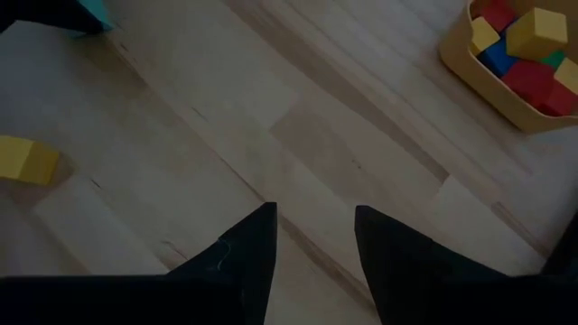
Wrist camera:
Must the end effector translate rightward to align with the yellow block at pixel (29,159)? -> no
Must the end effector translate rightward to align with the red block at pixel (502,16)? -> yes
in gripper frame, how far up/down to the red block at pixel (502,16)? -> up 3.6 inches
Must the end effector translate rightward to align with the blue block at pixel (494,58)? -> yes
